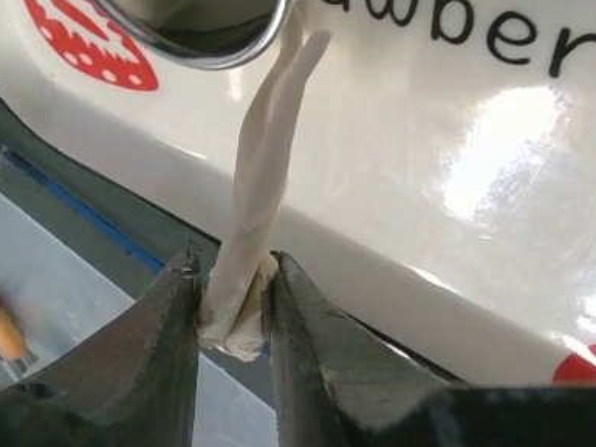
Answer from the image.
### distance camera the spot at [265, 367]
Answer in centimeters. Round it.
Approximately 31 centimeters

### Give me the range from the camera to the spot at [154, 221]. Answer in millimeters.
Approximately 279 millimeters

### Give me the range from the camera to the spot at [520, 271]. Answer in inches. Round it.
Approximately 6 inches

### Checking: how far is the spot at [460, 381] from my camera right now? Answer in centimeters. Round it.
Approximately 20 centimeters

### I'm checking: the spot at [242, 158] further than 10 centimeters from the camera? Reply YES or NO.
YES

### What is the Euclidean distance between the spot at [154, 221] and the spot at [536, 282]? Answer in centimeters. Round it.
Approximately 17 centimeters

